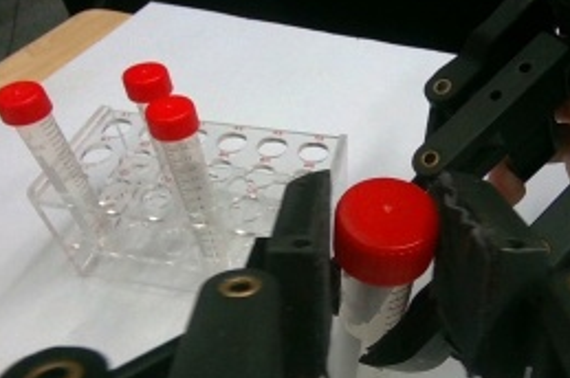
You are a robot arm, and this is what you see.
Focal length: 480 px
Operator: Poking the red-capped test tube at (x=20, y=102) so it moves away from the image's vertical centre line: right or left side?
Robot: Right
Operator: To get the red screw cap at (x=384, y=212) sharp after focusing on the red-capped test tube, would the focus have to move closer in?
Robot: Yes
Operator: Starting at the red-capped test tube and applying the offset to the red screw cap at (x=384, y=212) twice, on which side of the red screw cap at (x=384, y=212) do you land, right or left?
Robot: Right
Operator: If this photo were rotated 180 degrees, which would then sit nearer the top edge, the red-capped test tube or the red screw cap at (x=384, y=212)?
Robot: The red screw cap
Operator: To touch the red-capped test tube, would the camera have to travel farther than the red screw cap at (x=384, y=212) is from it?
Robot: Yes
